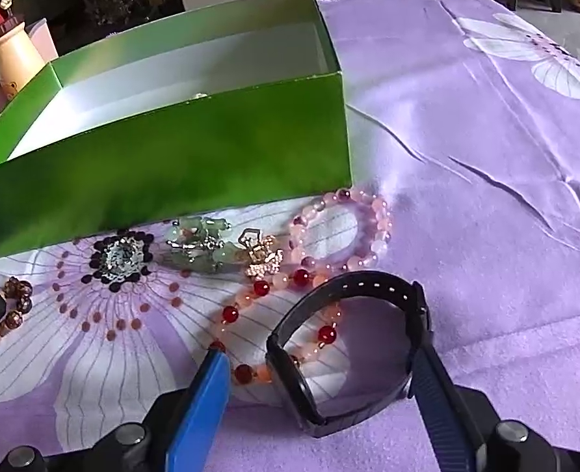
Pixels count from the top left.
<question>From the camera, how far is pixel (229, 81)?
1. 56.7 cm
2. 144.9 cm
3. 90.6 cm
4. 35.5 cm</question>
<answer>4</answer>
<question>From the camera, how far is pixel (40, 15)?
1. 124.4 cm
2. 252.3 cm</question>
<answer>2</answer>
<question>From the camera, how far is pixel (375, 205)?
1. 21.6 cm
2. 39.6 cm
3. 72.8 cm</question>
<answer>1</answer>
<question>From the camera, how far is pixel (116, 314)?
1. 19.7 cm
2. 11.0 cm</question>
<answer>1</answer>
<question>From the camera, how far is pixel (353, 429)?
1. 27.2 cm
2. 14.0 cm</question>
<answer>2</answer>
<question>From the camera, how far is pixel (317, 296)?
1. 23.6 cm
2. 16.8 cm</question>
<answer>2</answer>
